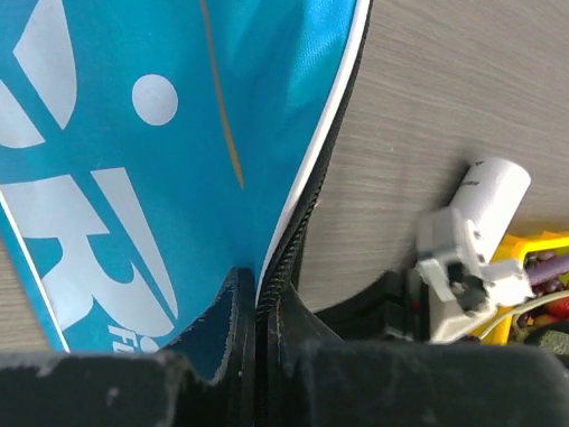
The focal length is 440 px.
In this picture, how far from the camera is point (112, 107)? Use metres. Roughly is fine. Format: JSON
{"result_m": 0.23}

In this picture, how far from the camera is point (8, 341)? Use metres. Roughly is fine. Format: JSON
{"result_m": 0.26}

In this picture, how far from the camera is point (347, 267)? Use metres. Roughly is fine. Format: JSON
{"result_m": 0.44}

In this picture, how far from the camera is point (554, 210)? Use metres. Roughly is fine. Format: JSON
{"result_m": 0.73}

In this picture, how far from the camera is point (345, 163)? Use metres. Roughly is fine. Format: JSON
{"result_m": 0.41}

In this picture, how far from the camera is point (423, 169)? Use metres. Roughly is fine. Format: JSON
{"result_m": 0.48}

